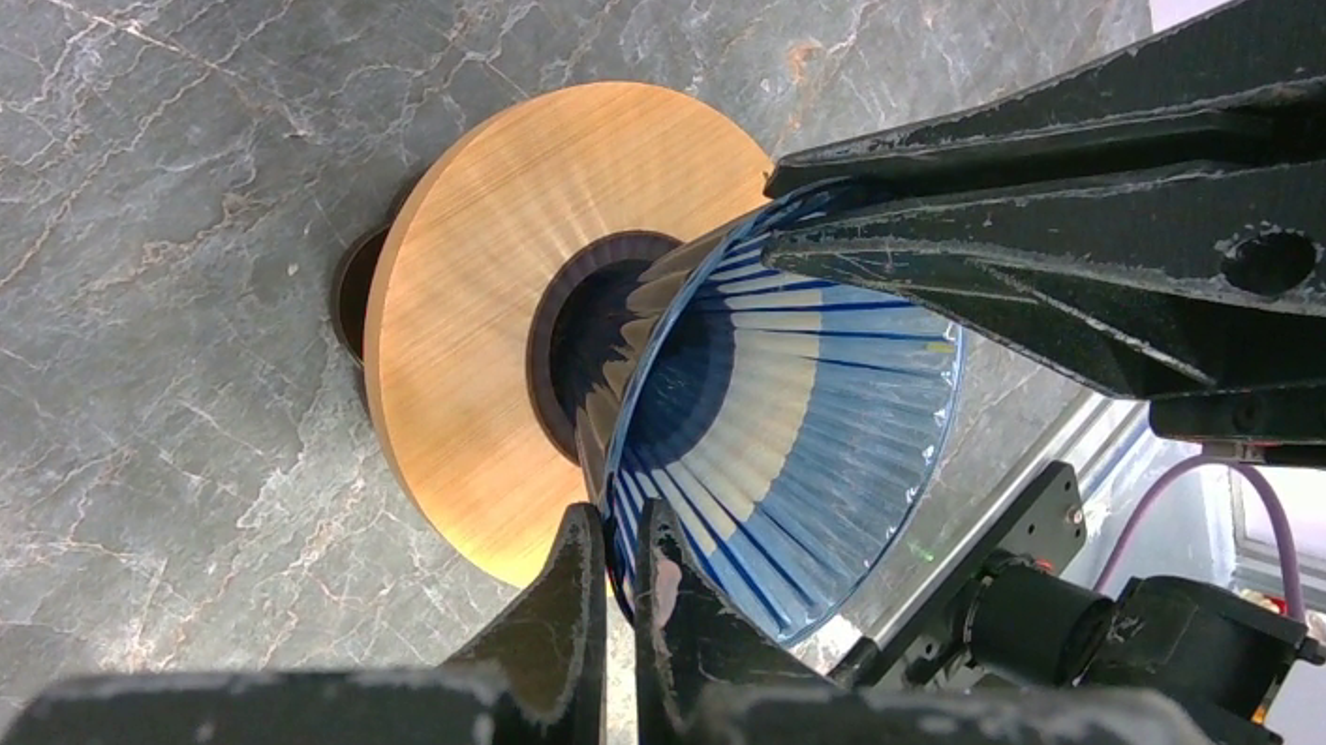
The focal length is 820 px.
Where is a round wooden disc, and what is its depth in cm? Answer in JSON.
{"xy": [609, 158], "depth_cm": 17.6}
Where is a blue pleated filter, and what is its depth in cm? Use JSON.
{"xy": [786, 406], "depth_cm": 19.3}
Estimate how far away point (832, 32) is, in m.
0.326
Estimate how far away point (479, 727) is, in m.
0.034
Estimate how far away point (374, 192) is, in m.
0.241
